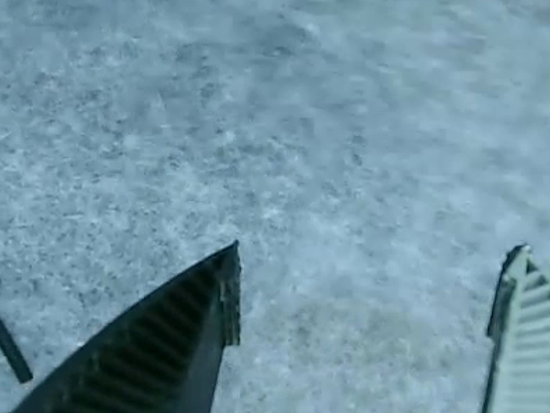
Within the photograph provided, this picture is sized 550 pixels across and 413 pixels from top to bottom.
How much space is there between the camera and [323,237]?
5.91 inches

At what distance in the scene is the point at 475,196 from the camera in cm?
14.5

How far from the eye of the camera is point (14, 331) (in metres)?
0.162

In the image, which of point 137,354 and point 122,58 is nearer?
point 137,354

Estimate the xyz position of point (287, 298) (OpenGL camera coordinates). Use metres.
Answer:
(0.003, -0.023, -0.156)

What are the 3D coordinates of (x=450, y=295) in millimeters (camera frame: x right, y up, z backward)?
(43, -22, -153)

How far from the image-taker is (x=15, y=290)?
15.9cm

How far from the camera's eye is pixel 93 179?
5.86 inches

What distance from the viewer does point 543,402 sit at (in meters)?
0.085

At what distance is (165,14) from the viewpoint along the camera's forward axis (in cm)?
13.6

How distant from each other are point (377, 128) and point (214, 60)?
4.0 centimetres

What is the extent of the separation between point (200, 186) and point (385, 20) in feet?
0.186

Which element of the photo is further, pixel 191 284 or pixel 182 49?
pixel 182 49

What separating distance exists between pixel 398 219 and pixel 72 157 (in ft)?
0.256

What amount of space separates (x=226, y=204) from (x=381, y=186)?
0.037 metres

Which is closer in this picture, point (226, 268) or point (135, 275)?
point (226, 268)

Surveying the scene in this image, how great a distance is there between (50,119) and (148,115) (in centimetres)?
2.3

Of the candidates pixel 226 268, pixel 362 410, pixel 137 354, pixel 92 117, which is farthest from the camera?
pixel 362 410

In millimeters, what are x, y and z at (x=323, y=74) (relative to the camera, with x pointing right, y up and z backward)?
(11, 30, -139)

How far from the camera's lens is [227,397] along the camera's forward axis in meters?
0.165

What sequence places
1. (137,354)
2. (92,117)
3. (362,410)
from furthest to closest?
1. (362,410)
2. (92,117)
3. (137,354)

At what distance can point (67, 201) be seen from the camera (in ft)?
0.495

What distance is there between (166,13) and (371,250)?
0.237 feet
